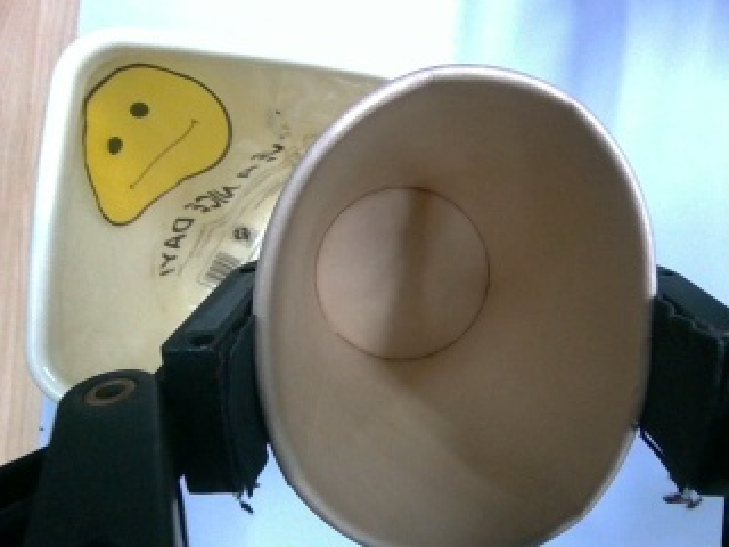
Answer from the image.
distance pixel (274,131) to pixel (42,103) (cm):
22
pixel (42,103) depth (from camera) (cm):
37
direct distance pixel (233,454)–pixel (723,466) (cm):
7
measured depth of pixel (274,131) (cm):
26
